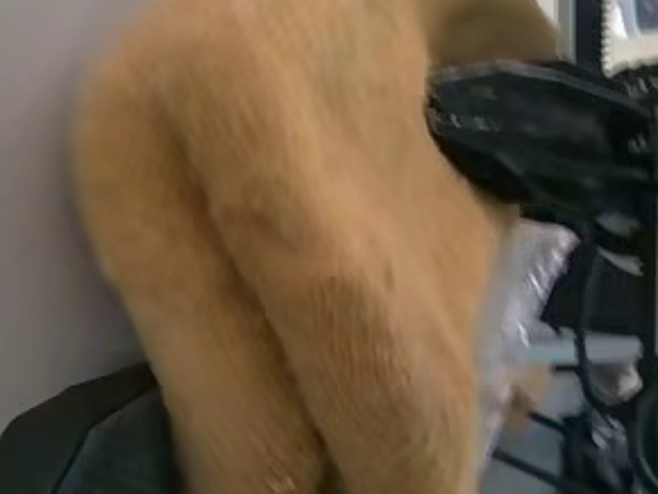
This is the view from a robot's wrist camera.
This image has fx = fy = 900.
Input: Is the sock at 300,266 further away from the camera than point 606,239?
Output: no
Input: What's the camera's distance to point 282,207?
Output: Looks like 0.086 metres.
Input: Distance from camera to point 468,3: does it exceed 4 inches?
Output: yes
